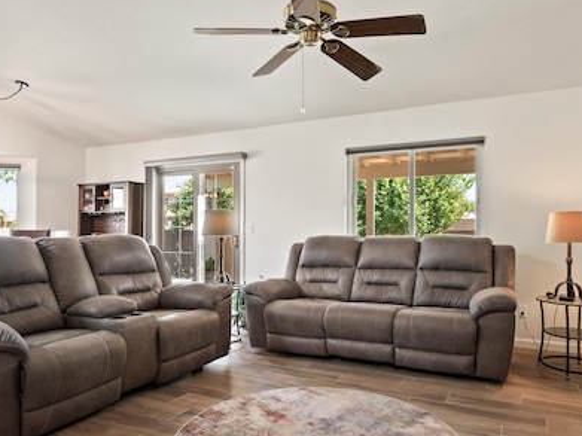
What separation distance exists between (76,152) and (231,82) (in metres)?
3.82

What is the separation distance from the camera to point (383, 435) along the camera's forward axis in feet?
7.71

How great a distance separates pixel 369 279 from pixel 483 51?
7.35ft

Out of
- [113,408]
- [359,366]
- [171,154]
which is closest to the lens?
[113,408]

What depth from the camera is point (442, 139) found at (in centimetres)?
457

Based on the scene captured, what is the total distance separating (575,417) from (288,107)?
13.1ft

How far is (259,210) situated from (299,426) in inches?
138

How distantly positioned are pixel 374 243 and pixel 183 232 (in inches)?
127

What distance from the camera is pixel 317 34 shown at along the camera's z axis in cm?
238

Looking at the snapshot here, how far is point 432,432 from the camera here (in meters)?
2.37

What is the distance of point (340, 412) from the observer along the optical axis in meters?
2.66

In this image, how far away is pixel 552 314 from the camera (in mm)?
4017

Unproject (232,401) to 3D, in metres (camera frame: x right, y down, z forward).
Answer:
(-0.38, 1.21, 2.90)

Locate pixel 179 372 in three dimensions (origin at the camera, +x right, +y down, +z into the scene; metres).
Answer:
(-0.80, 1.13, 3.23)

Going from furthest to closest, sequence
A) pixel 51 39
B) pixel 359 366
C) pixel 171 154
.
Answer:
pixel 171 154, pixel 51 39, pixel 359 366

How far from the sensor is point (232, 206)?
19.5 ft

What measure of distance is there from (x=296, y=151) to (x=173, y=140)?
2081 millimetres

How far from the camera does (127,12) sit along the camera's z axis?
3763mm

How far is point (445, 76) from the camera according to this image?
13.4 feet

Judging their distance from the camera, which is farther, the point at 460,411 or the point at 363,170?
the point at 363,170

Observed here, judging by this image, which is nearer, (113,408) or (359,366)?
(113,408)

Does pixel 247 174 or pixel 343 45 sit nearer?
pixel 343 45

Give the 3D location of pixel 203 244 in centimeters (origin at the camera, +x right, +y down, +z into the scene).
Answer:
(-123, 38, 631)
